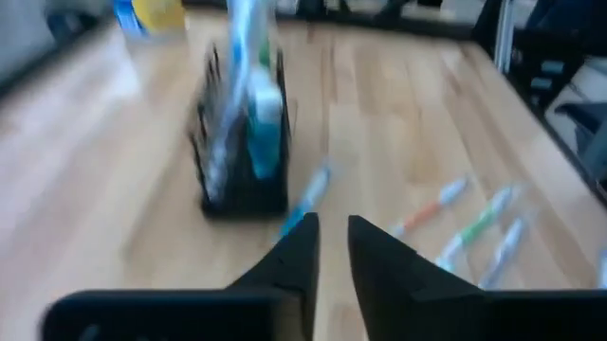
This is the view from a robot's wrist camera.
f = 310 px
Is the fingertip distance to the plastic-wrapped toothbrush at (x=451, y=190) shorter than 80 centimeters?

yep

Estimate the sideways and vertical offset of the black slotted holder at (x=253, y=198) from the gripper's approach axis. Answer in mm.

left: 62, down: 70

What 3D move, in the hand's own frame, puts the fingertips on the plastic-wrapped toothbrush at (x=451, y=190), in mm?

right: 171, down: 95, forward: 257

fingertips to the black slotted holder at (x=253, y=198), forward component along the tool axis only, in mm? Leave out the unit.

178

